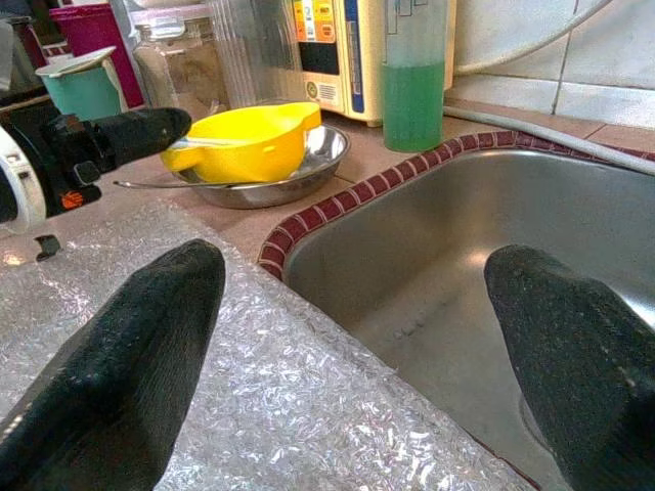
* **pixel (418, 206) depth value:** 40.9 cm
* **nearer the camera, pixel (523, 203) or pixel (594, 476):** pixel (594, 476)
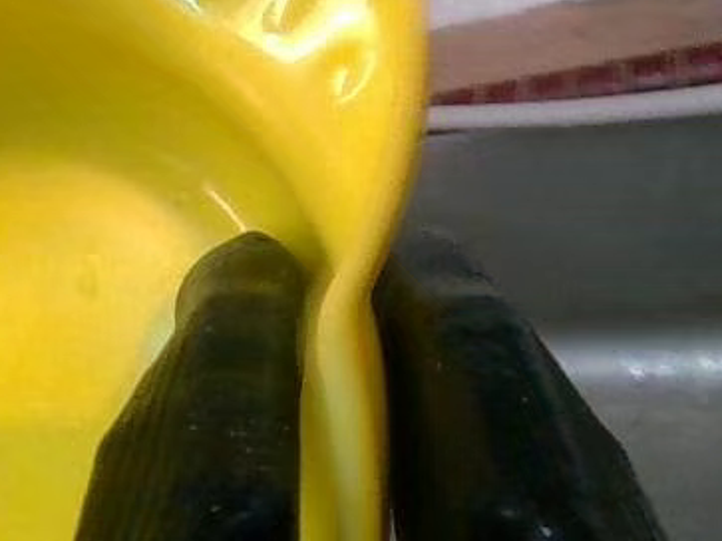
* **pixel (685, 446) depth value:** 37.7 cm
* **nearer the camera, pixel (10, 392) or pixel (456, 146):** pixel (10, 392)
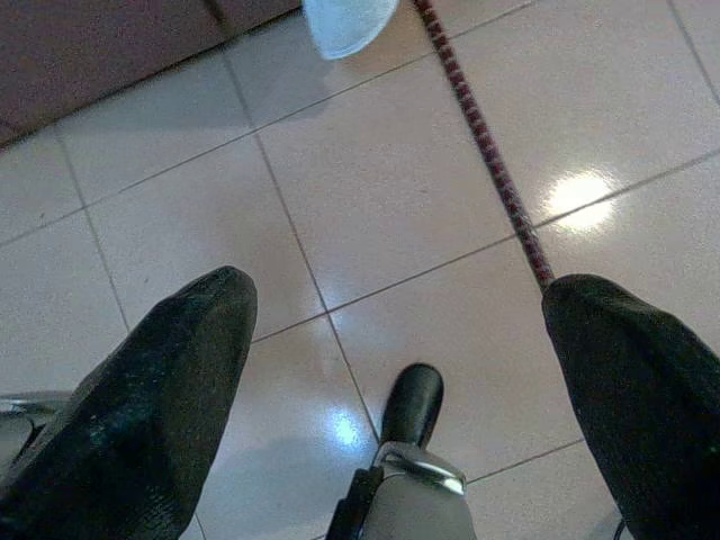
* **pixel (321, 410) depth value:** 65.5 cm
